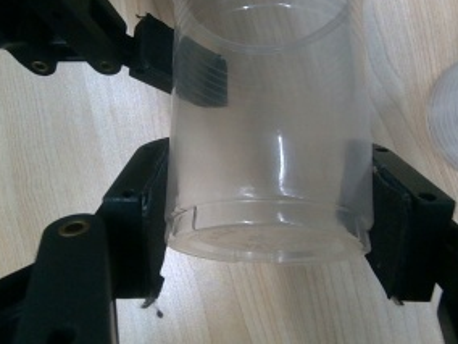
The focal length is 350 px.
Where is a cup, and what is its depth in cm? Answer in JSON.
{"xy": [270, 194], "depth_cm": 7.1}
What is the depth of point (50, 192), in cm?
20.6
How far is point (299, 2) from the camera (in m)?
0.079
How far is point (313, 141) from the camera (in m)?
0.076
